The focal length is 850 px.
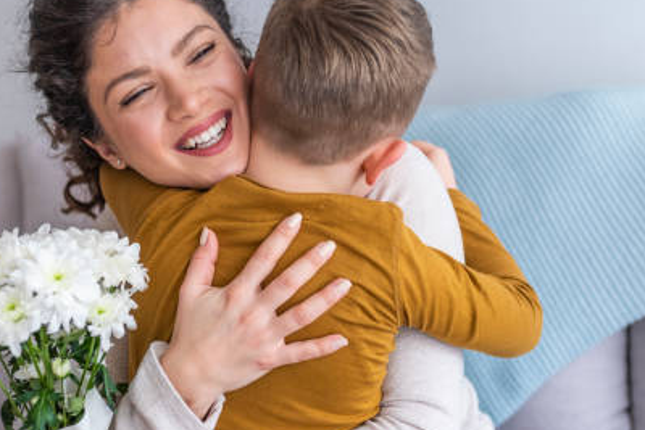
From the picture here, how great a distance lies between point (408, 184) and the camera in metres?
1.12

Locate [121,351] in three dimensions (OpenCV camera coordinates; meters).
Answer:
(-0.29, 0.20, 1.26)

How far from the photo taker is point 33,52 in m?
1.25

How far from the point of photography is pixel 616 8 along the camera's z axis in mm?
1737

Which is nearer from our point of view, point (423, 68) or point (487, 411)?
point (423, 68)

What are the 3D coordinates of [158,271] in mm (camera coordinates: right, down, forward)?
(-207, 71, 1089)

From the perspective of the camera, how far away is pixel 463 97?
1920mm

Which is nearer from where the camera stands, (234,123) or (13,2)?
(234,123)

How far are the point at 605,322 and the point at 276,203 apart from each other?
72 centimetres

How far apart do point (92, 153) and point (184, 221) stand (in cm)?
39

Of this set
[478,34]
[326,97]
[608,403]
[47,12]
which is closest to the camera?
[326,97]

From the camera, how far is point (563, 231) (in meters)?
1.48

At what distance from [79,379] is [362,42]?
0.51m

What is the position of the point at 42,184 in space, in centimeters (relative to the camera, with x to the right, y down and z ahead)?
(-65, -7, 200)

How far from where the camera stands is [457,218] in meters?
1.19

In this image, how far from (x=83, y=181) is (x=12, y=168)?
701 mm

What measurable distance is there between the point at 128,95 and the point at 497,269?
544mm

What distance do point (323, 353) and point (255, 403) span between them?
122 millimetres

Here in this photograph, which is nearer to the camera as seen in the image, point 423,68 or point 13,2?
point 423,68

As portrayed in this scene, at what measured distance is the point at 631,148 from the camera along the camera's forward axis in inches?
58.4

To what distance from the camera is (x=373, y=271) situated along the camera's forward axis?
972 millimetres

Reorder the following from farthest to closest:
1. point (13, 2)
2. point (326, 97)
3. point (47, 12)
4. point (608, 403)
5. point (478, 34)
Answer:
point (13, 2) > point (478, 34) > point (608, 403) > point (47, 12) > point (326, 97)

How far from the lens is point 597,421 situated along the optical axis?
1.50 m
